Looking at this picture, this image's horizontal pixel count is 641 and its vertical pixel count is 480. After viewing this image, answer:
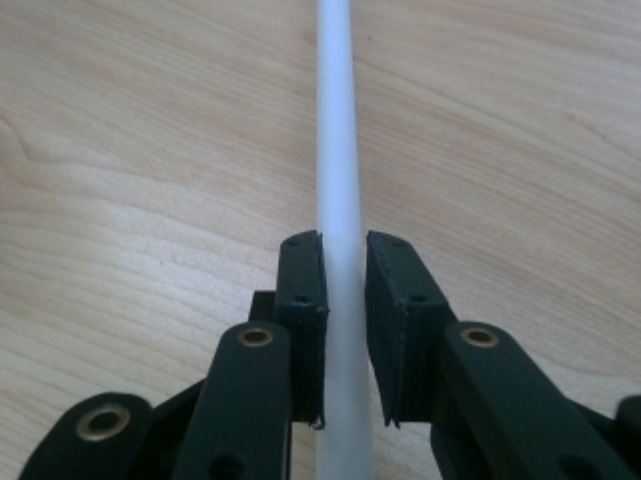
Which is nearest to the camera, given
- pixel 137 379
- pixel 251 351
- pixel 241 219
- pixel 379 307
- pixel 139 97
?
pixel 251 351

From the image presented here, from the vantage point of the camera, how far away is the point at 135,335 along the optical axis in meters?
0.142

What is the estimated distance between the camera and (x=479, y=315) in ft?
0.469

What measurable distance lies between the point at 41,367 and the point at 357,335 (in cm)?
11.0

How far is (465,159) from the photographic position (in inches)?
6.58

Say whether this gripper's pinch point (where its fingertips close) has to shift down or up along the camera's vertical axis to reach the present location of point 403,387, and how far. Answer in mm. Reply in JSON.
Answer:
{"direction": "down", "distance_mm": 19}

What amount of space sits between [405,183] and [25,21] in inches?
7.80

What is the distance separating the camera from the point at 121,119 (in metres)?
0.178

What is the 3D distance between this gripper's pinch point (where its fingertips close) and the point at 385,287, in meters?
0.031

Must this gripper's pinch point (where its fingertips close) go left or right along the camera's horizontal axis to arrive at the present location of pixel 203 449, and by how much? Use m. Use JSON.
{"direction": "left", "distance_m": 0.018}

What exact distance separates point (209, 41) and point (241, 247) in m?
0.104

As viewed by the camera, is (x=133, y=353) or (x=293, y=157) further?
(x=293, y=157)

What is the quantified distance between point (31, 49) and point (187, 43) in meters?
0.074

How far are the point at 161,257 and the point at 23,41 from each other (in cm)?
13.8

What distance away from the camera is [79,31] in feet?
0.657

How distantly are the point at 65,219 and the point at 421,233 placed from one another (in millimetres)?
132

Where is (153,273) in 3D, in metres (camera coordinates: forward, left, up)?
(0.150, 0.059, -0.012)

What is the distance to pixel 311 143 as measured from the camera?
171 mm

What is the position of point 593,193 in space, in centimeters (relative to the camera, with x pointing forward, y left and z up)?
(16.0, -9.9, 1.7)

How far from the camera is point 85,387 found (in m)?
0.135

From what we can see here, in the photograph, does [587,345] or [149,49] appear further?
[149,49]

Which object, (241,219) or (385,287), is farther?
(241,219)

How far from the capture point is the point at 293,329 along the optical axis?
0.242 ft

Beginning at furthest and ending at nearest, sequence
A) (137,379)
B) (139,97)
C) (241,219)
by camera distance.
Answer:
(139,97) → (241,219) → (137,379)

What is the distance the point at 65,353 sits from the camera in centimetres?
14.0

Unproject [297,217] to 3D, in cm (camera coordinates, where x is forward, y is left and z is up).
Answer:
(15.8, 0.8, 0.8)

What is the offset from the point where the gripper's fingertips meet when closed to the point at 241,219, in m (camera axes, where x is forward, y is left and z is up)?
(0.046, 0.034, 0.014)
